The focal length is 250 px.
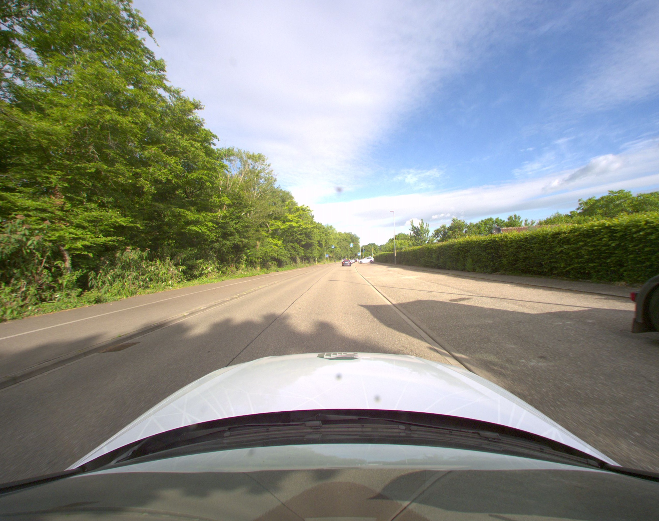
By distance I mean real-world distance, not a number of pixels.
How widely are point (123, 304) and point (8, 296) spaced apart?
9.39ft

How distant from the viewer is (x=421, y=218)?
36.1 m

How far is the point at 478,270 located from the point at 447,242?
5.14m

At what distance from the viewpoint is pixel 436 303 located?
25.2 ft

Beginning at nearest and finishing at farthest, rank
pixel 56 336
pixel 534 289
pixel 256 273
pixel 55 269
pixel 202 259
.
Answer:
pixel 56 336 → pixel 534 289 → pixel 55 269 → pixel 202 259 → pixel 256 273

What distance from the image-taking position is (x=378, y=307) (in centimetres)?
780

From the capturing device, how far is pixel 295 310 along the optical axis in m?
7.67

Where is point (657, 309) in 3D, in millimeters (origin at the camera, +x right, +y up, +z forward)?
(4495, -700, 3433)

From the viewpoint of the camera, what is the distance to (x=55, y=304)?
8.82m

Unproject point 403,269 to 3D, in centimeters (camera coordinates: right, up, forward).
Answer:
(723, -106, 2579)

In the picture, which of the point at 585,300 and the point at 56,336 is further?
the point at 585,300

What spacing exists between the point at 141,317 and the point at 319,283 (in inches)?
385

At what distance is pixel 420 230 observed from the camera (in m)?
35.8

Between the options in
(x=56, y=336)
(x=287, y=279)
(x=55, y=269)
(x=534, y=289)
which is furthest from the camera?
(x=287, y=279)

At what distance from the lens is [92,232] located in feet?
32.4

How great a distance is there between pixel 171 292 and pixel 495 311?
47.6 feet

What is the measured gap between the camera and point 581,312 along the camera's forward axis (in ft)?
17.7

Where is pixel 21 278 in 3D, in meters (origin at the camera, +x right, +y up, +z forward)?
(-10.27, -0.63, 8.12)

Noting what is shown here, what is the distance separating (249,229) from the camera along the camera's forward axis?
74.2ft

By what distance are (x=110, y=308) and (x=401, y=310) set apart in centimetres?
1019

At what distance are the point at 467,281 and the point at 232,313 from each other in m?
10.5

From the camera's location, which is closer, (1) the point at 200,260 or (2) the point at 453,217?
(1) the point at 200,260

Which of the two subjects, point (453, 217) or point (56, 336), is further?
point (453, 217)
